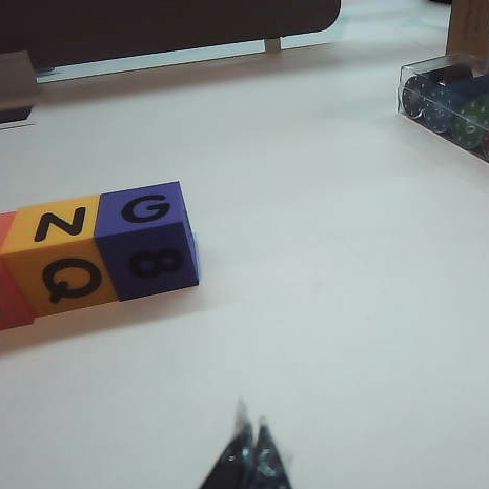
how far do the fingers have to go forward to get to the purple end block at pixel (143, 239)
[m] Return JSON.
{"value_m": 0.180}

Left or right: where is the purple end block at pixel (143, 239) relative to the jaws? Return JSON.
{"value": "left"}

